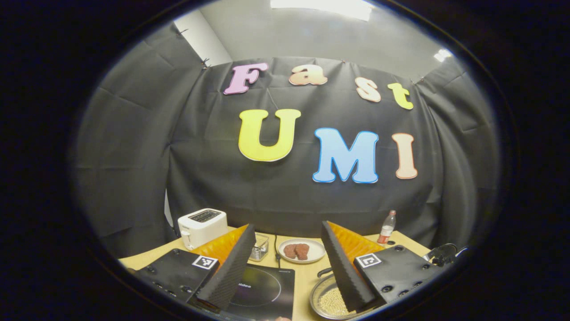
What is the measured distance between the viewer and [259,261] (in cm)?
43.1

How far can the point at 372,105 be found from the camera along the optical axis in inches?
29.48

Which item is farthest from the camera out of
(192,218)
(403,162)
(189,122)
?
(189,122)

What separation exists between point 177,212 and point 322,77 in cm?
147.1

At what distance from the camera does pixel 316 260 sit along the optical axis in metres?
0.435

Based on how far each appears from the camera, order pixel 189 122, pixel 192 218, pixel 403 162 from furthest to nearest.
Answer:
pixel 189 122
pixel 403 162
pixel 192 218

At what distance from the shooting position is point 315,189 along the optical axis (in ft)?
2.318

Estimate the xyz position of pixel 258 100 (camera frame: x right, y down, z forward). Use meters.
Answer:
(-0.165, -0.445, 0.806)

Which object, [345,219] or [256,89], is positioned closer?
[345,219]

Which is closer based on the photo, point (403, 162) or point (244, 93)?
point (403, 162)

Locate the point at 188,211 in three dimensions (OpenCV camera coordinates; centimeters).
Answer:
(-63.8, 36.9, 73.5)

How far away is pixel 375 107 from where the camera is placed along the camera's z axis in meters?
0.746

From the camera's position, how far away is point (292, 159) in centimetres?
74.1

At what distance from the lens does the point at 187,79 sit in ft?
2.538

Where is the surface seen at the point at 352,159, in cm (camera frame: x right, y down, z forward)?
(36.7, -1.9, 71.0)

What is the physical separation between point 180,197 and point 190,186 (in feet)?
0.441

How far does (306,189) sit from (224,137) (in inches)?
22.18

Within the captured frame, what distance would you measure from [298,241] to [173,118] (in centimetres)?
115.6

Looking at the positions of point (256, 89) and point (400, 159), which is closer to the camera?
point (400, 159)

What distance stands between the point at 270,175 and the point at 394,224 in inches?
28.11

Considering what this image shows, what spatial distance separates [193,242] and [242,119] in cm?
75.2

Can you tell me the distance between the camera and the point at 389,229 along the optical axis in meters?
0.463

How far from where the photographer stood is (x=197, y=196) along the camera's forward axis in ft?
2.423
